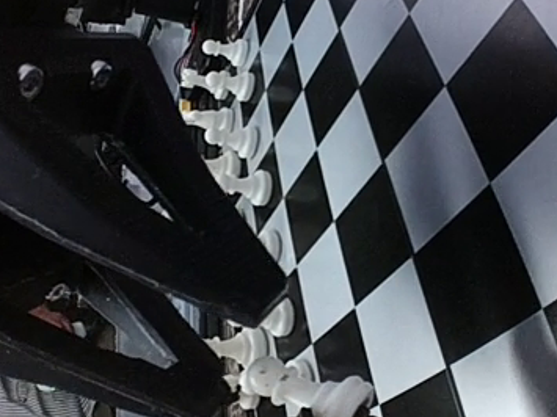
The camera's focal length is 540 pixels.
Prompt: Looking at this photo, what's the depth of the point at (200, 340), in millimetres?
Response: 125 millimetres

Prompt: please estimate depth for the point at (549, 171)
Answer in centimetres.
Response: 9.8 centimetres

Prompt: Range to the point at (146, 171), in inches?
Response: 4.8 inches

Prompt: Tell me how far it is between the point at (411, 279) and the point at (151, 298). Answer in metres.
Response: 0.067 metres

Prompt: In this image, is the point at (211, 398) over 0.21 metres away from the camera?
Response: Nope

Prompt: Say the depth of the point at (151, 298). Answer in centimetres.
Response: 13.1 centimetres

